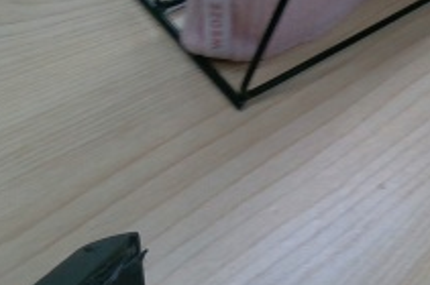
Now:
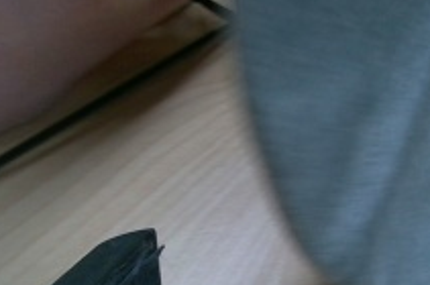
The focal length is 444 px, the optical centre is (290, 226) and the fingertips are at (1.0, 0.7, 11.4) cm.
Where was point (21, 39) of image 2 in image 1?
out of view
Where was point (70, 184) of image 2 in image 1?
[348, 104]
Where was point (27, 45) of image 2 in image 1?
out of view
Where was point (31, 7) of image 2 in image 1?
out of view
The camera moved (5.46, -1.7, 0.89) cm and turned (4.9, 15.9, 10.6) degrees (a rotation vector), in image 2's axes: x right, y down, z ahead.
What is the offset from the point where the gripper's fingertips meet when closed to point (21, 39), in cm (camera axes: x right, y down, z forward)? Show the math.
In image 1: out of view, so can't triangulate
Estimated depth ≈ 15.7 cm
Right of the camera = (x − centre x) × depth / focal length = (21 − 290) × 15.7 / 444 = -9.5 cm
Down from the camera = (y − centre y) × depth / focal length = (39 − 226) × 15.7 / 444 = -6.6 cm
From the fingertips = (right, down, depth) − fingertips = (-9.5, -6.6, 15.7) − (1.0, 0.7, 11.4) = (-10.5, -7.3, 4.3) cm
Between the fingers? no
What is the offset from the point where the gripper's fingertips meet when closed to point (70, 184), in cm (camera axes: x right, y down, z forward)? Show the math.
In image 1: (348, 104)
Lens distortion: small
Corrected for the turn = (348, 104) rotated by (-4.9, -15.9, -10.6) degrees = (205, 146)
Shift in x = 205 − 70 = 135 px
Pixels from centre = 205 − 290 = -85 px
Depth = (focal length × move right − pixels from centre × move ahead) / shift = (444 × 5.46 − (-85) × 0.89) / 135 = (2424.24 − (-75.65)) / 135 = 2499.89 / 135 = 18.5 cm
Right of the camera = (x − centre x) × depth / focal length = (70 − 290) × 18.5 / 444 = -9.2 cm
Down from the camera = (y − centre y) × depth / focal length = (184 − 226) × 18.5 / 444 = -1.8 cm
From the fingertips = (right, down, depth) − fingertips = (-9.2, -1.8, 18.5) − (1.0, 0.7, 11.4) = (-10.2, -2.5, 7.1) cm
Between the fingers? no
